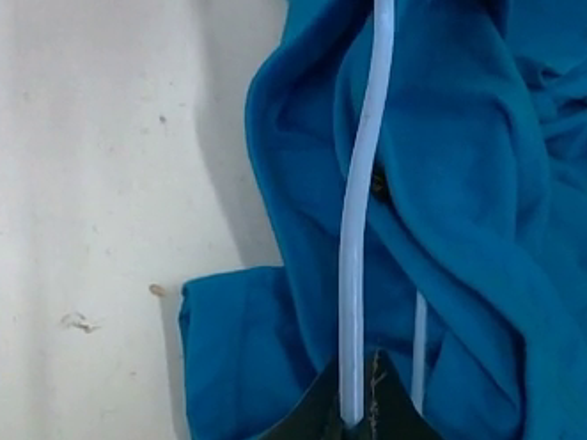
> Estimate depth: the surface at (273, 361). No need to be exact. Don't use digits.
Twenty-four centimetres
> Say the depth of the surface at (495, 242). No need to be exact. Don't use digits.
Twenty-three centimetres
> More than 12 centimetres between the camera and the surface at (286, 300)? Yes or no?
Yes
